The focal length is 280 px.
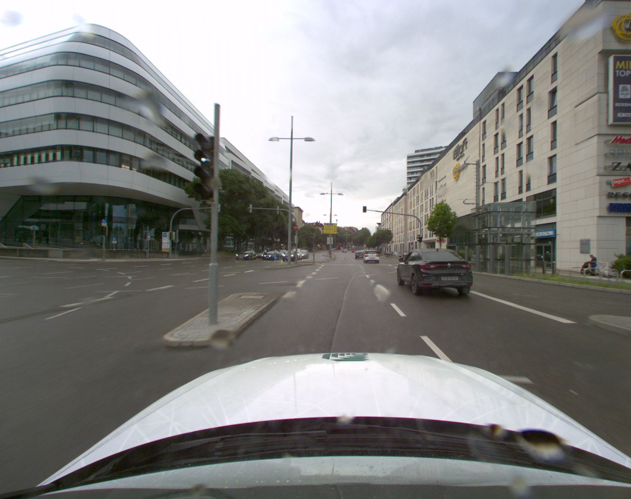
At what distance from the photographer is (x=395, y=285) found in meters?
11.6

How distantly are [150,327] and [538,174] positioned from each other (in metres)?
35.1

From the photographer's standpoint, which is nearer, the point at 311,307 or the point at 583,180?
the point at 311,307

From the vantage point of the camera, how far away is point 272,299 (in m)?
8.63

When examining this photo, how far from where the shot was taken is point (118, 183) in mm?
37417

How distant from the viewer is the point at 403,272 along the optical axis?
1086cm

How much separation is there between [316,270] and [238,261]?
50.6ft

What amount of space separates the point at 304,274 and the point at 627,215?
998 inches

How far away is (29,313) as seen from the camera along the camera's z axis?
8153mm

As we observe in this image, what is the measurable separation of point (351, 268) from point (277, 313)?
51.7 feet

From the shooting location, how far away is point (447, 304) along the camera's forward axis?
7518 millimetres

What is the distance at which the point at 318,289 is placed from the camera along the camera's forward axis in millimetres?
11090

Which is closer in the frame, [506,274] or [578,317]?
[578,317]

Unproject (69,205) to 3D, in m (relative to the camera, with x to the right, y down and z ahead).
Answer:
(-64.26, -11.41, 79.87)

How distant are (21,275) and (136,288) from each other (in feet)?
30.9

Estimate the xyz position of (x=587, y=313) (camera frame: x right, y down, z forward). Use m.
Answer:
(6.37, 1.49, 5.94)

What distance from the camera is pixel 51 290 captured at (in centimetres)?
1190

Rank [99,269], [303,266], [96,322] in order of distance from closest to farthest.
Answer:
1. [96,322]
2. [99,269]
3. [303,266]

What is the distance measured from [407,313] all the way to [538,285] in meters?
8.14

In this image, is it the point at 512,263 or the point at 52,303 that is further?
the point at 512,263

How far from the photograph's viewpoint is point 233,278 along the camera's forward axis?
53.5ft

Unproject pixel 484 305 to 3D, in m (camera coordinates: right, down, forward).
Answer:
(4.63, 1.52, 7.20)

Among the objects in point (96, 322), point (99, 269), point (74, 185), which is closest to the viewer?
point (96, 322)
